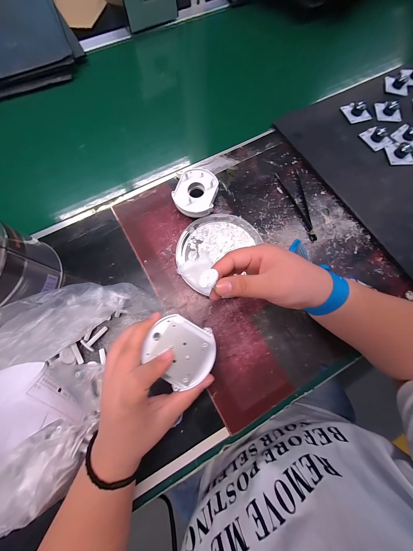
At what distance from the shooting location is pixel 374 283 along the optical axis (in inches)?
11.37

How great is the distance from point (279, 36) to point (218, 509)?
0.987 meters

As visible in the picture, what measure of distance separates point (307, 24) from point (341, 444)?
0.886m

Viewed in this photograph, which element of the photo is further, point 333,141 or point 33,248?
point 333,141

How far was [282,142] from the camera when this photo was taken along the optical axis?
0.362 m

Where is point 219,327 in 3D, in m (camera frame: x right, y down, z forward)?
(0.017, 0.072, 0.273)

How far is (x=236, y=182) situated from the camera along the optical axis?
0.339 m

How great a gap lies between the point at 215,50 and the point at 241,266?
0.791 meters

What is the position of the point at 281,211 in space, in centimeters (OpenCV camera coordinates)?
(12.3, -10.4, 32.4)

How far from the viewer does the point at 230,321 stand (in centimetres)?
27.5

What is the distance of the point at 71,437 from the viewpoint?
0.220 metres

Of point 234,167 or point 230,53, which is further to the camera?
point 230,53

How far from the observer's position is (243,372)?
0.258 meters

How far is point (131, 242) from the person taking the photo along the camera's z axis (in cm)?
30.7

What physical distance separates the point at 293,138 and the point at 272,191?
11.9 cm

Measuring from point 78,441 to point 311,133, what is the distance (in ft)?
1.881

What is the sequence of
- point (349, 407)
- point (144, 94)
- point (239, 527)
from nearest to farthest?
point (239, 527) < point (349, 407) < point (144, 94)

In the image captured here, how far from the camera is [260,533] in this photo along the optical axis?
17.3cm

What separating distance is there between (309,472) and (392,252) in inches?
11.88

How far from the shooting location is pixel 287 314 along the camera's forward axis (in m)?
0.277

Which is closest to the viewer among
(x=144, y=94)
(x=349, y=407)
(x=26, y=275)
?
(x=26, y=275)

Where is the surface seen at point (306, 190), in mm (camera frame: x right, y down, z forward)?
(168, -143, 334)

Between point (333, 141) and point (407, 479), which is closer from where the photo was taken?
point (407, 479)
